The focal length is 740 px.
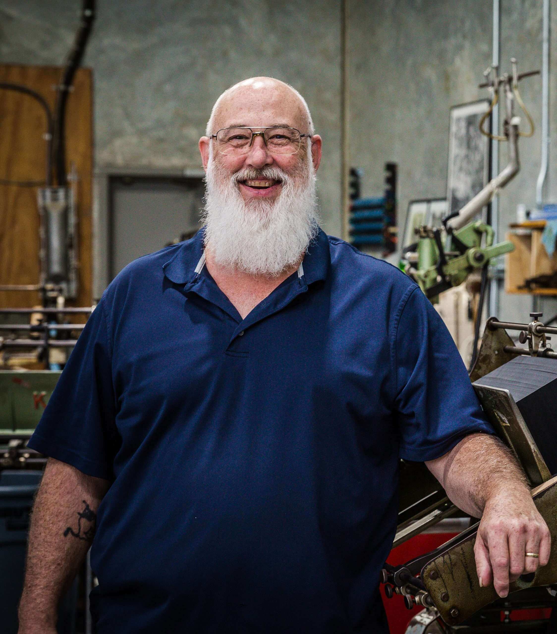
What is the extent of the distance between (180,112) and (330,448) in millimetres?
6336

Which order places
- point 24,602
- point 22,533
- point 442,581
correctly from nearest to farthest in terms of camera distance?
1. point 442,581
2. point 24,602
3. point 22,533

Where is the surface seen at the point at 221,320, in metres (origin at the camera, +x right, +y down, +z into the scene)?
(-0.11, 0.01, 1.40)

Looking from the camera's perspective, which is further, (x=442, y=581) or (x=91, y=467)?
(x=91, y=467)

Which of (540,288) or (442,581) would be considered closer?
(442,581)

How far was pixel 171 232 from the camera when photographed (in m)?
7.28

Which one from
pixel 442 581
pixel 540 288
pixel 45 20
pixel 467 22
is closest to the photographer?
pixel 442 581

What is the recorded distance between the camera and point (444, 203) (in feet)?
18.9

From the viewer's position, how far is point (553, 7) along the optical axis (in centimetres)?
432

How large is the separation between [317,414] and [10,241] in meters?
6.11

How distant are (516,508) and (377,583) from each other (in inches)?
13.4

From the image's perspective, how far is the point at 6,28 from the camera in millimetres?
6730

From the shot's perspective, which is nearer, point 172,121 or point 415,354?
point 415,354

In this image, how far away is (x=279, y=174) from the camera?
1538 mm

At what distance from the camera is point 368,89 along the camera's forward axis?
7074mm

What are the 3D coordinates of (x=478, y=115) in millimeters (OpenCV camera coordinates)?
(1410, -1420, 5234)

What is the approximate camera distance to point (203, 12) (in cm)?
718

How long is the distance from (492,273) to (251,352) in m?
3.87

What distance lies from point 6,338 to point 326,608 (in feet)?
7.02

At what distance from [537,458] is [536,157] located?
361 centimetres

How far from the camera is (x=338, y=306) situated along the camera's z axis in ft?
4.63

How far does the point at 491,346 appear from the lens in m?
1.53

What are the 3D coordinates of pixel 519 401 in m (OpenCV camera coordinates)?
(0.42, 0.15, 1.29)
